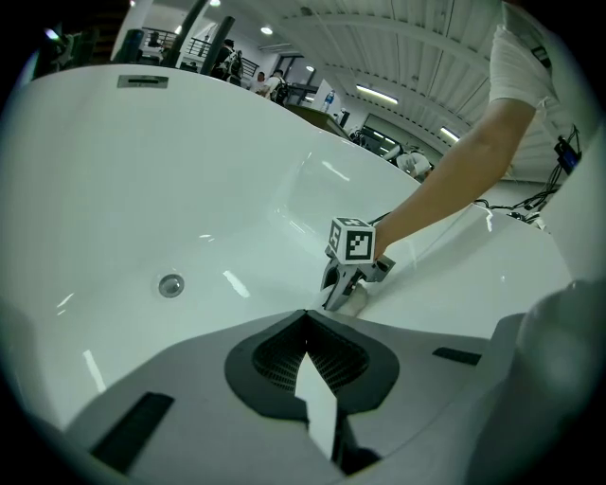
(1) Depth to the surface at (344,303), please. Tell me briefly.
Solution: 28.8 cm from the camera.
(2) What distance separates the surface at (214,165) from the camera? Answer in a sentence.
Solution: It's roughly 34.1 cm from the lens.
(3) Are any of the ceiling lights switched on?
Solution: Yes, several are lit
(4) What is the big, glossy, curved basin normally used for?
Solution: Taking a bath
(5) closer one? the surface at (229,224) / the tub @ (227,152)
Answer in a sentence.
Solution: The tub @ (227,152) is closer to the camera.
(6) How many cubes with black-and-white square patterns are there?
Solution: One
